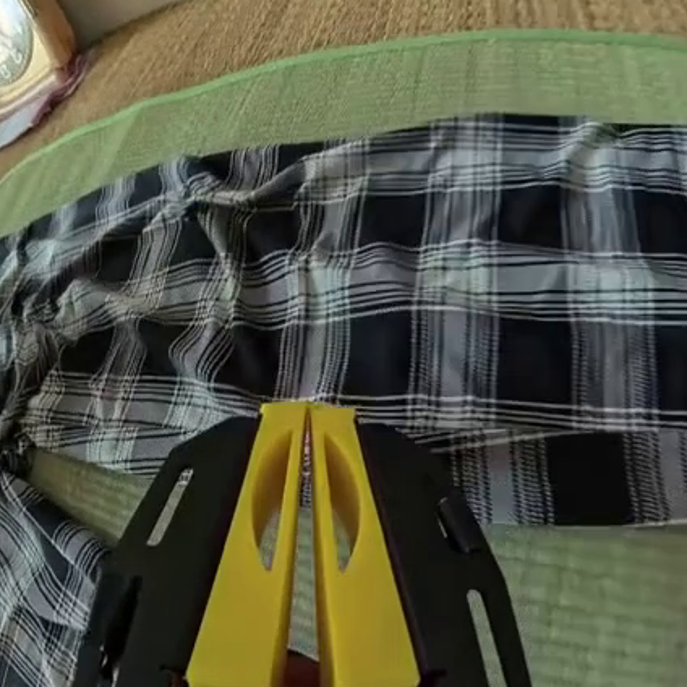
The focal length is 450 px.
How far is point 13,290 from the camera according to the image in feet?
1.019

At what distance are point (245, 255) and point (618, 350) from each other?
175 millimetres

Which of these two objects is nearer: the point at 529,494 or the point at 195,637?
the point at 195,637

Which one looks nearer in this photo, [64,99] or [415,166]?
[415,166]

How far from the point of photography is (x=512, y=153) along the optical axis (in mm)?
203

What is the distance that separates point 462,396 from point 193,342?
5.13 inches

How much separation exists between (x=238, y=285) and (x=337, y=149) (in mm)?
93

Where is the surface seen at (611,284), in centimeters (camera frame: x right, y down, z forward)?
(10.5, -2.6, 16.2)

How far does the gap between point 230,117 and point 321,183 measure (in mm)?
114

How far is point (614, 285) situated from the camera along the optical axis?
0.530 feet

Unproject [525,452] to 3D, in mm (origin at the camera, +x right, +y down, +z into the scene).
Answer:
(64, 36, 147)

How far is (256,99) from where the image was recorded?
0.289 meters

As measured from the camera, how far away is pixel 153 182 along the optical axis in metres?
0.289

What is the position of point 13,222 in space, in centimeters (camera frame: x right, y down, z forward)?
(-31.8, -13.1, 36.8)

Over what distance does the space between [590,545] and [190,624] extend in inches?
5.12

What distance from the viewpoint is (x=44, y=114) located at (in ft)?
1.502

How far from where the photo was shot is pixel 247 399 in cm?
19.2

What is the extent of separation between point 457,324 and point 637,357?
0.069 meters

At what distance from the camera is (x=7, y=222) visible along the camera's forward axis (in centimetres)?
37.5

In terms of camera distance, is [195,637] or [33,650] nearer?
[195,637]

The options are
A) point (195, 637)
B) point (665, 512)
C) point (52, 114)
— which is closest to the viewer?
point (195, 637)

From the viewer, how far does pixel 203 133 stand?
294 millimetres

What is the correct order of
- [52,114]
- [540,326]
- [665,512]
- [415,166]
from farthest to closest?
[52,114], [415,166], [540,326], [665,512]
